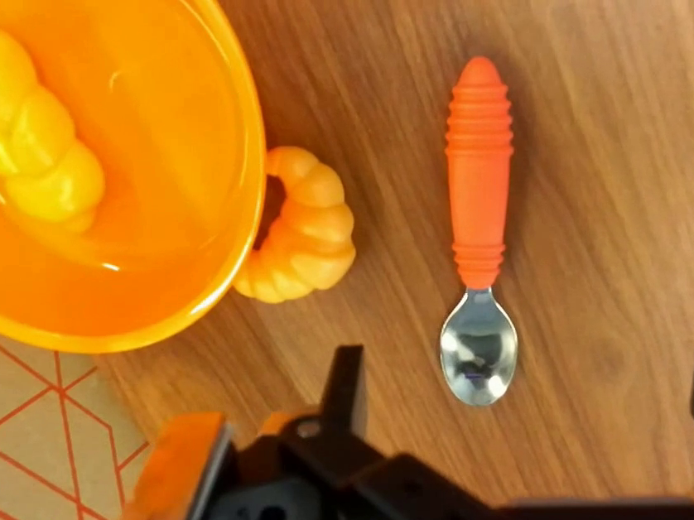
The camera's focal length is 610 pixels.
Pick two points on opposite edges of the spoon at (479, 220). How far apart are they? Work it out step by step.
Actual size ≈ 14.5 cm
Endpoints: (479, 56), (479, 406)
Size in pixels = 406 - 56 = 350 px
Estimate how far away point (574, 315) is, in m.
0.255
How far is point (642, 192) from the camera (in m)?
0.233
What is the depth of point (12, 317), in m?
0.229
